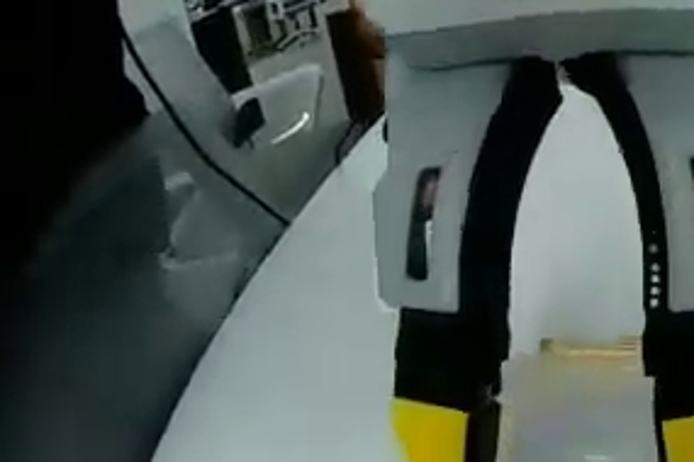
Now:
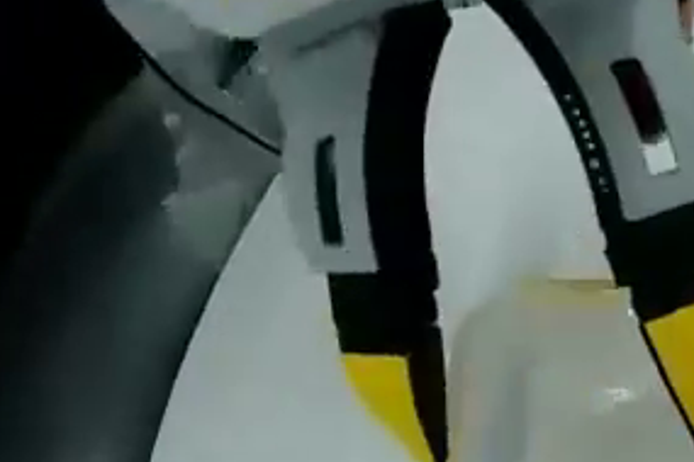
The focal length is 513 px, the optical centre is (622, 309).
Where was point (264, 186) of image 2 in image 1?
[266, 249]
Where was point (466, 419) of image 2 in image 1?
out of view
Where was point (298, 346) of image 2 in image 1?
[297, 411]
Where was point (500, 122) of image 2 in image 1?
hidden
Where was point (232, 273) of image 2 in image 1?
[231, 333]
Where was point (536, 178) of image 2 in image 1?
[546, 256]
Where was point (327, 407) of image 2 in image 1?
out of view
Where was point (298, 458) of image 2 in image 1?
out of view
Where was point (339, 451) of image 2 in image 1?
out of view
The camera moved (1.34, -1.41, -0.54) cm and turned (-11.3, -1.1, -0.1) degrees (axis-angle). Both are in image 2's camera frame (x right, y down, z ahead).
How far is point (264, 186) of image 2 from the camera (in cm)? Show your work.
In image 1: (266, 249)
Lens distortion: too large to triangulate
Estimated depth ≈ 37.4 cm
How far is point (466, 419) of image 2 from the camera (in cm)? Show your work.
In image 1: out of view, so can't triangulate
Estimated depth ≈ 25.0 cm
